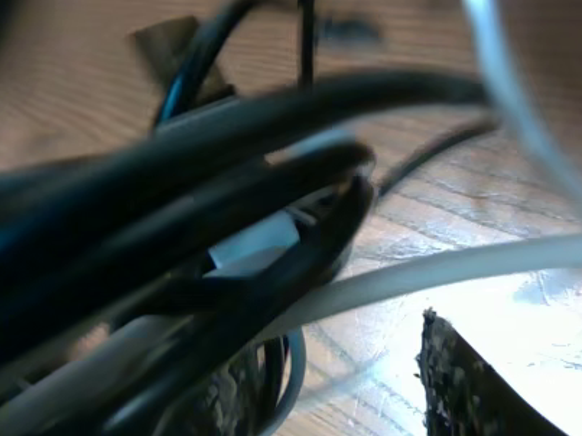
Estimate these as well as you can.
<question>Given the spot at pixel (20, 28) and the spot at pixel (231, 45), return the one closer to the camera.</question>
<answer>The spot at pixel (231, 45).</answer>
<question>From this vantage point, how far off is the spot at pixel (208, 9)? Roughly is fine.</question>
<answer>25 cm.</answer>
<question>What's the depth of the spot at pixel (393, 412) in this frame? Roughly is fine.</question>
<answer>20 cm.</answer>
<question>Which one is closer up, the spot at pixel (481, 293) or the spot at pixel (553, 97)?</question>
<answer>The spot at pixel (553, 97).</answer>
